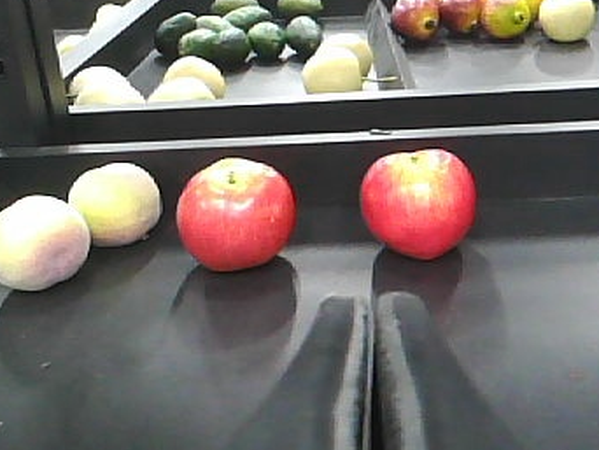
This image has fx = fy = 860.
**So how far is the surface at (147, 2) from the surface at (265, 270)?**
about 85.6 cm

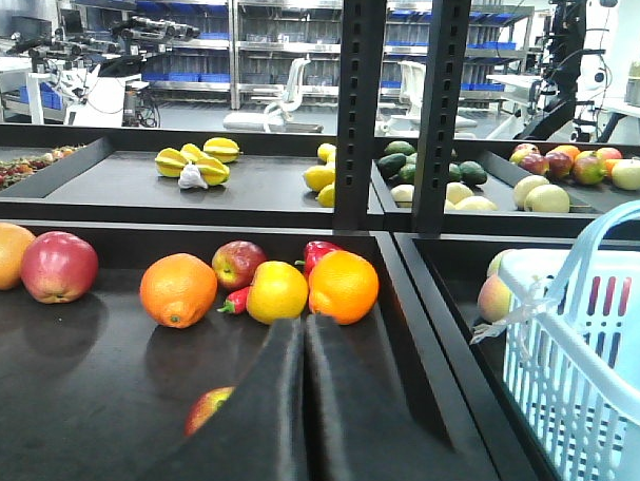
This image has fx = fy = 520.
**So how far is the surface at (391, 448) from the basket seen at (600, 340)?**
about 60.9 cm

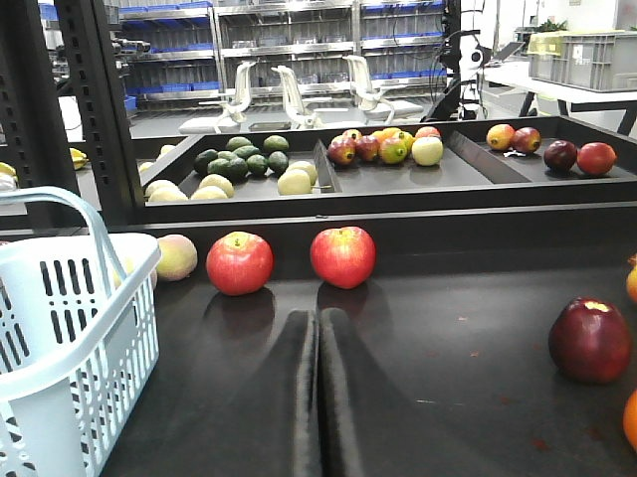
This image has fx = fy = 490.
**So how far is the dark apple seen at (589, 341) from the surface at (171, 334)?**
about 48.8 cm

